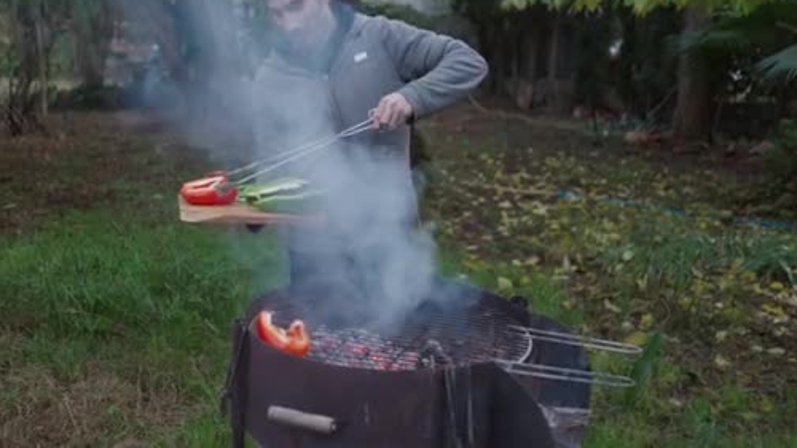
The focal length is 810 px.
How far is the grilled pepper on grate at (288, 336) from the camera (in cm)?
213.5
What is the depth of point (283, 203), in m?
2.43
